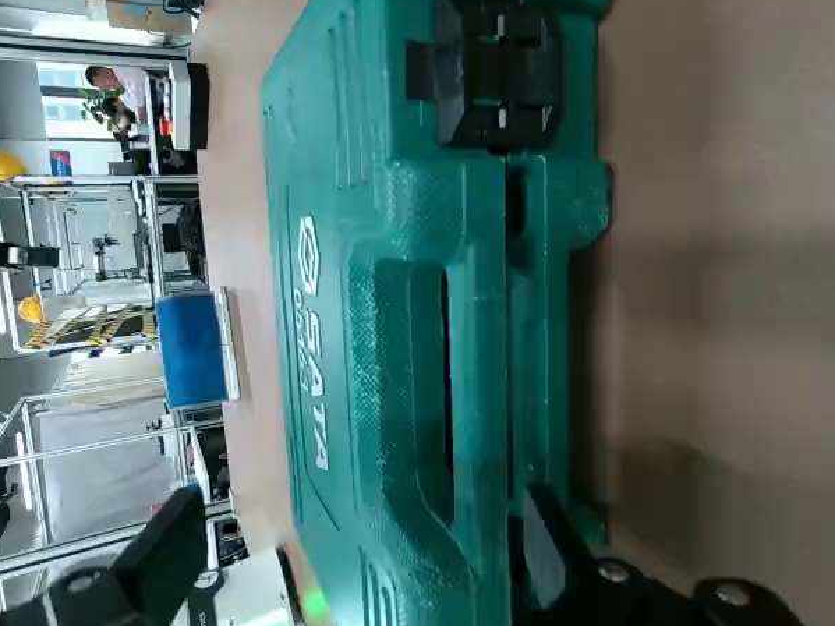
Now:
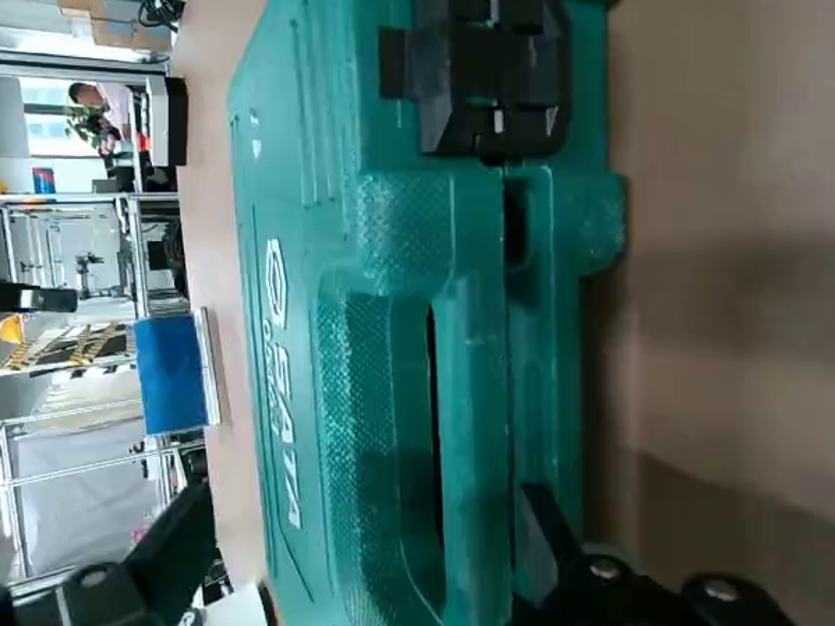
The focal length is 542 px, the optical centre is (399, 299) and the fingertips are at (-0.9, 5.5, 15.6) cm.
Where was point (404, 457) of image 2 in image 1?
[420, 403]
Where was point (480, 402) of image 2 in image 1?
[484, 349]
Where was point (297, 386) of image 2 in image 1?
[328, 344]
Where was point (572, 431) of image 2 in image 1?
[560, 383]
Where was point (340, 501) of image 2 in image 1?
[366, 437]
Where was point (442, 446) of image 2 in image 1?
[453, 390]
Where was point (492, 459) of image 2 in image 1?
[494, 397]
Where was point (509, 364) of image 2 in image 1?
[509, 321]
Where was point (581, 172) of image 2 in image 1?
[572, 159]
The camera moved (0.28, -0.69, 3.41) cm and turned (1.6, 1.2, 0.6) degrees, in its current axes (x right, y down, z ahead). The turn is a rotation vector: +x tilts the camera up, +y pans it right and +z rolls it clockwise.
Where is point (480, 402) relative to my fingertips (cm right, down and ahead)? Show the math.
Match in image 1: (484, 349)
Lens distortion: small
With the camera's turn undone = (484, 349) rotated by (-1.6, -1.2, -0.6) degrees = (473, 363)
Disparity in y = 363 - 402 = -39 px
Pixels from centre = 363 - 299 = 64 px
Depth = (focal length * move down - pixels from centre * move ahead) / disparity = (542 * (-0.69) - 64 * 3.41) / (-39) = (-373.98 - 218.24) / (-39) = -592.22 / (-39) = 15.2 cm
Right of the camera = (x - centre x) * depth / focal length = (480 - 399) * 15.2 / 542 = 2.3 cm
Down from the camera = (y - centre y) * depth / focal length = (402 - 299) * 15.2 / 542 = 2.9 cm
Offset = (right, down, depth) - fingertips = (2.3, 2.9, 15.2) - (-0.9, 5.5, 15.6) = (3.2, -2.6, -0.4) cm
Between the fingers? no
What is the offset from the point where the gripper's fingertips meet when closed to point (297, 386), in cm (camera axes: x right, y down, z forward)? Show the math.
Match in image 1: (328, 344)
Lens distortion: small
With the camera's turn undone = (328, 344) rotated by (-1.6, -1.2, -0.6) degrees = (317, 360)
Disparity in y = 360 - 386 = -26 px
Pixels from centre = 360 - 299 = 61 px
Depth = (focal length * move down - pixels from centre * move ahead) / disparity = (542 * (-0.69) - 61 * 3.41) / (-26) = (-373.98 - 208.01) / (-26) = -581.99 / (-26) = 22.4 cm
Right of the camera = (x - centre x) * depth / focal length = (297 - 399) * 22.4 / 542 = -4.2 cm
Down from the camera = (y - centre y) * depth / focal length = (386 - 299) * 22.4 / 542 = 3.6 cm
Offset = (right, down, depth) - fingertips = (-4.2, 3.6, 22.4) - (-0.9, 5.5, 15.6) = (-3.3, -1.9, 6.8) cm
Between the fingers? no
